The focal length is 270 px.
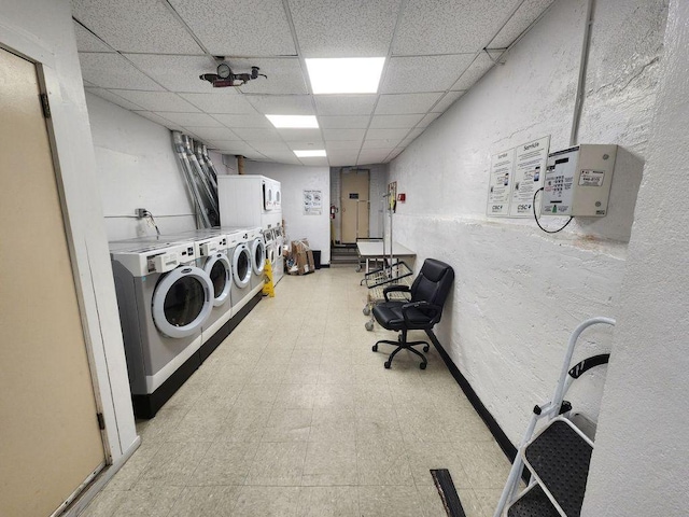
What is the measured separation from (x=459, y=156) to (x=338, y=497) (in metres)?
2.53

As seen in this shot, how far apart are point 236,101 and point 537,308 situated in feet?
8.97

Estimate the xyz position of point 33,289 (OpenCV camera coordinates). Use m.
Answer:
(-1.25, 0.12, 1.08)

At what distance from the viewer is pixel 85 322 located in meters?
1.30

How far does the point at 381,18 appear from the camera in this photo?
1353mm

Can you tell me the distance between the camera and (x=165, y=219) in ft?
10.9

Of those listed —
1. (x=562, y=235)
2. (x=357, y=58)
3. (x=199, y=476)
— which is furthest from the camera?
(x=357, y=58)

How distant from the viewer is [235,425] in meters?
1.76

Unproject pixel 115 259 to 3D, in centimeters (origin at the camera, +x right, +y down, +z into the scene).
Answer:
(-146, 0, 171)

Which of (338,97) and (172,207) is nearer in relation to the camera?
(338,97)

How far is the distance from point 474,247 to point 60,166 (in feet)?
7.84

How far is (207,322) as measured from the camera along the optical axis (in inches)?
99.3

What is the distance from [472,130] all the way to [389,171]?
14.0 ft

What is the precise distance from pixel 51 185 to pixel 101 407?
3.63 ft

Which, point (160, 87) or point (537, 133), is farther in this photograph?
point (160, 87)

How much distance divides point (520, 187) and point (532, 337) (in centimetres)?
80

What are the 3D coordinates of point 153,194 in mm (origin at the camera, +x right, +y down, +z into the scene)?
(-2224, -745, 3117)

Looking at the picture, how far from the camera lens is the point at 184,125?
315cm

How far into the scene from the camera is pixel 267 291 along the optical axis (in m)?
4.27

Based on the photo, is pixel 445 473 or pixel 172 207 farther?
pixel 172 207

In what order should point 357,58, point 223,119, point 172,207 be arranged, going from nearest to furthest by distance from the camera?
point 357,58 → point 223,119 → point 172,207

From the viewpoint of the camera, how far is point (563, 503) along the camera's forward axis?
2.86 ft

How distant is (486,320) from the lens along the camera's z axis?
183 centimetres
